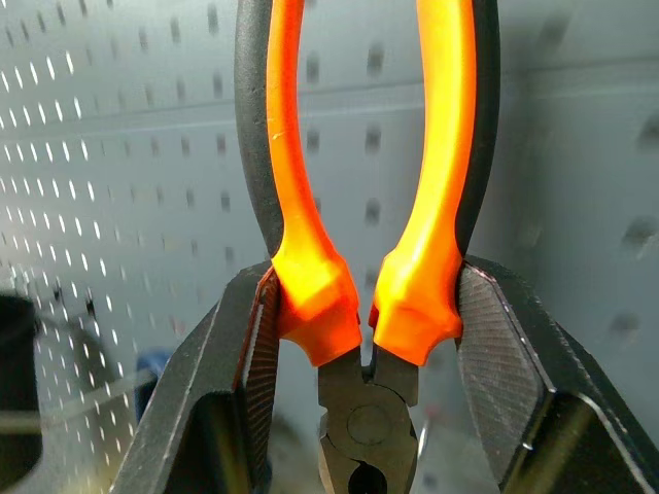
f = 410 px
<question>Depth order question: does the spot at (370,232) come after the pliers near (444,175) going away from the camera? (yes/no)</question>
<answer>Yes.</answer>
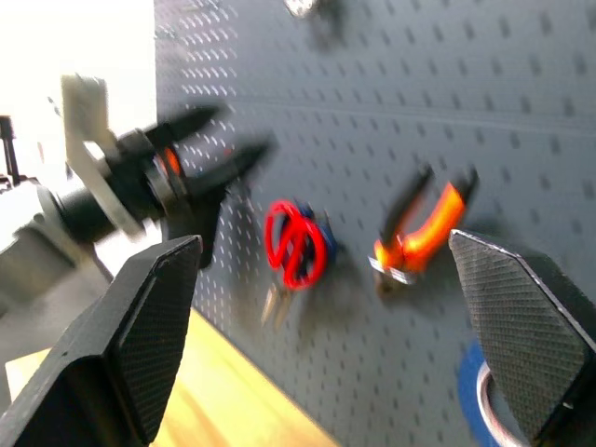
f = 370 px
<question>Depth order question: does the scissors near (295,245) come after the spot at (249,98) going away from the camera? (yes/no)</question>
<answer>No.</answer>
